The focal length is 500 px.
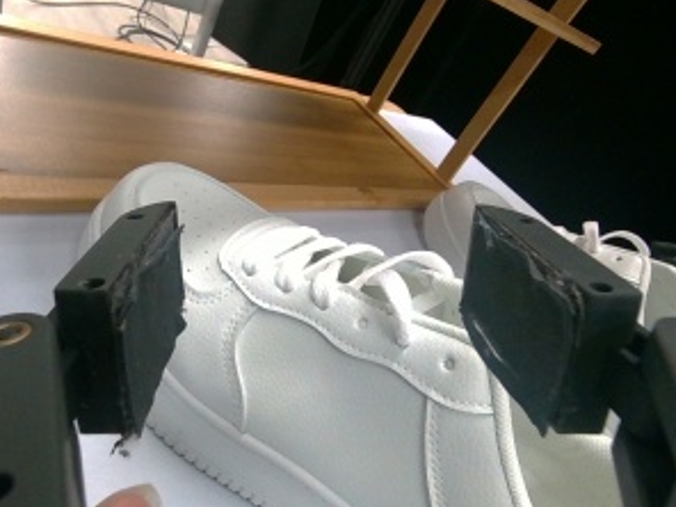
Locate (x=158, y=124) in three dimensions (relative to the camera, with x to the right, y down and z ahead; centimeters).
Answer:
(-13.6, -9.7, 36.2)

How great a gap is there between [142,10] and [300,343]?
2.602 meters

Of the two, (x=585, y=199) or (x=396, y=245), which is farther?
(x=585, y=199)

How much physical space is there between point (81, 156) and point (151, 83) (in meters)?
0.142

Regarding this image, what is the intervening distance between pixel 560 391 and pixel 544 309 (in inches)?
0.51

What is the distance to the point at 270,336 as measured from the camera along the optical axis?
178 mm

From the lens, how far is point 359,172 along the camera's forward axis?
0.474 meters

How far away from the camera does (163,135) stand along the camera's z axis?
35.3cm

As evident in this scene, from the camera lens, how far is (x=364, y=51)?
1.738 metres

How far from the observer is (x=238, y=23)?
82.53 inches

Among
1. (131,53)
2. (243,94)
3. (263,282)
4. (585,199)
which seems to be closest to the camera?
(263,282)

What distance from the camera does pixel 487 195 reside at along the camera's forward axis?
1.464ft

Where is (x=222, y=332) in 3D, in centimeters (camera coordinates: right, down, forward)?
(-4.2, 2.9, 17.7)

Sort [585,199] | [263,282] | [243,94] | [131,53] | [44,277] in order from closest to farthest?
[263,282] < [44,277] < [131,53] < [243,94] < [585,199]

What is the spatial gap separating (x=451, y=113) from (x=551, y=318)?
5.166ft

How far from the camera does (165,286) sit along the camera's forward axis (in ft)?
0.311

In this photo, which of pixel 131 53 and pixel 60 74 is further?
pixel 131 53

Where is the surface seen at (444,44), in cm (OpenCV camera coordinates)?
(32.3, -64.5, 155.0)

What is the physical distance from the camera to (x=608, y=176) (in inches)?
49.00

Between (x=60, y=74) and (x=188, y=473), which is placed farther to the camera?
(x=60, y=74)

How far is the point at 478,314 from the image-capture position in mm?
108

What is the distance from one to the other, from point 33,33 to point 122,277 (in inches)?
15.71

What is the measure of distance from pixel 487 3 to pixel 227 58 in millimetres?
1171
